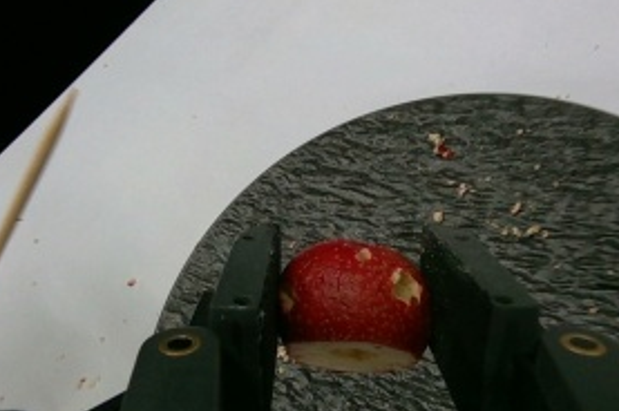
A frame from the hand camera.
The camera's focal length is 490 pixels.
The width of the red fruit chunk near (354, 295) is 2.6 centimeters.
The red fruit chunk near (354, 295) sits 8.5 centimeters from the camera.
